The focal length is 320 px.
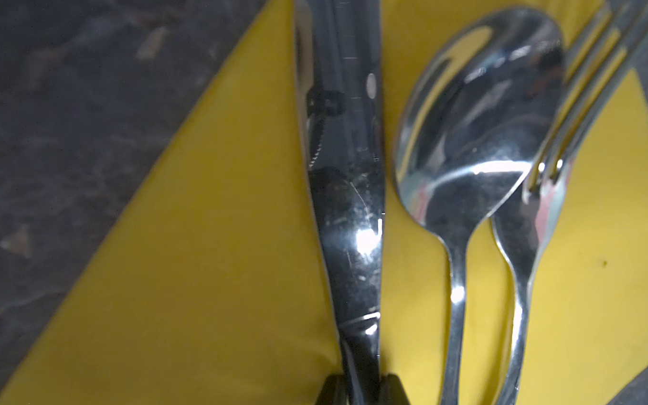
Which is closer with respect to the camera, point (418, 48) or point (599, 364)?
point (418, 48)

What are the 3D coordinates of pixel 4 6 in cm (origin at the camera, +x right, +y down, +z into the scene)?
(-4.5, -2.6, 5.2)

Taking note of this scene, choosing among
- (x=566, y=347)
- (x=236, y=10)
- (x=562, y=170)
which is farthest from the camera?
(x=566, y=347)

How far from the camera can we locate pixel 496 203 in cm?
7.1

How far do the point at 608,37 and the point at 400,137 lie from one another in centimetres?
5.6

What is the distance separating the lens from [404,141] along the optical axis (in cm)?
6.0

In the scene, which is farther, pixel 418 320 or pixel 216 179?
pixel 418 320

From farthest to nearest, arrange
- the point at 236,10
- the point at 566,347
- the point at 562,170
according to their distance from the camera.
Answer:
the point at 566,347
the point at 562,170
the point at 236,10

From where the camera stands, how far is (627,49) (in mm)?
69

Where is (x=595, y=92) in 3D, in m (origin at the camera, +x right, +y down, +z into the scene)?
(0.065, -0.025, 0.070)

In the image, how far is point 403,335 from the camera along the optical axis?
0.088 metres

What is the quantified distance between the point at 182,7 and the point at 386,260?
2.40 inches

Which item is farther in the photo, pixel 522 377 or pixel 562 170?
pixel 522 377

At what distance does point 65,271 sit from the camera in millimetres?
68

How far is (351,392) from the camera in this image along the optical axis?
0.089 meters

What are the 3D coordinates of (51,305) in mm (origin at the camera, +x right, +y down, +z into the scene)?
(-53, 19, 70)

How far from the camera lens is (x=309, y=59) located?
0.057 metres

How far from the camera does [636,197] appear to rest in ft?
0.279

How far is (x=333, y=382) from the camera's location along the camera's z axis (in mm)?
85

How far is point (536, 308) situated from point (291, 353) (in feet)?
0.254

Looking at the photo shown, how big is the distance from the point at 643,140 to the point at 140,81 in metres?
0.118
